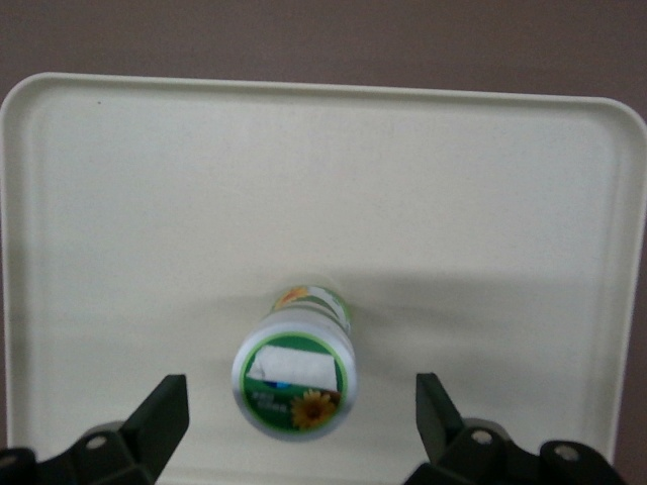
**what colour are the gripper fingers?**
black

**Which one is closer to the lens, pixel (609,439) or the green gum seen at (294,374), in this image? Answer in a sentence.**
Pretty sure it's the green gum seen at (294,374).

**For this image, determine the depth of pixel (171,159). Use centimeters. Tell me briefly.**
Depth: 23.9 cm.

**What's the z-distance of pixel (44,233) from the camera, in centimeters? Answer in a sentence.**
I'd estimate 24.5 cm.

**What depth would a depth sensor at the camera report for the cream tray seen at (484,202), in centimeters? Tell me briefly.**
Somewhere near 23.5 cm.

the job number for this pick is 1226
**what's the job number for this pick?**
1226

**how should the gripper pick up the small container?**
grip it gently around its sides

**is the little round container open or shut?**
shut

